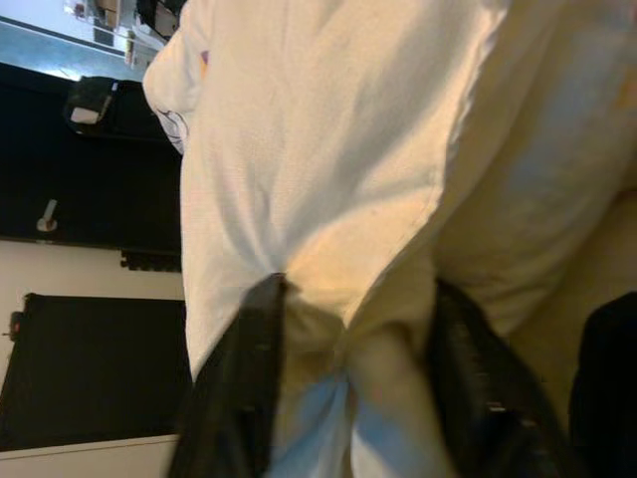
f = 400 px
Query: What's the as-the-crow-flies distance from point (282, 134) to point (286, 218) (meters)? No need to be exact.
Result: Around 0.02m.
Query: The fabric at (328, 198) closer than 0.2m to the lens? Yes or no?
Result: yes
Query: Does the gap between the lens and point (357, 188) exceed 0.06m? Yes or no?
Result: yes
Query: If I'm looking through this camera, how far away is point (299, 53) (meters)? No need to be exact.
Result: Somewhere near 0.09m.
